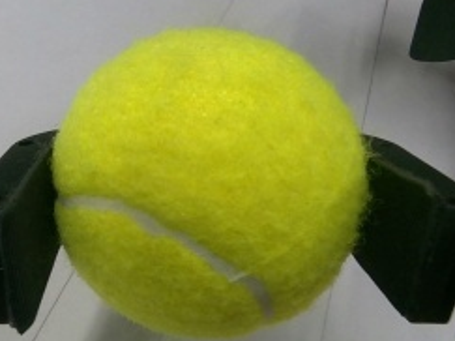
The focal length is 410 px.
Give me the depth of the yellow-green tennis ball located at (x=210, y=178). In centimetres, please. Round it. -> Roughly 6 cm from the viewpoint.
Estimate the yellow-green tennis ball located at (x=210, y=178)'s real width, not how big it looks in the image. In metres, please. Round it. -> It's about 0.05 m across.
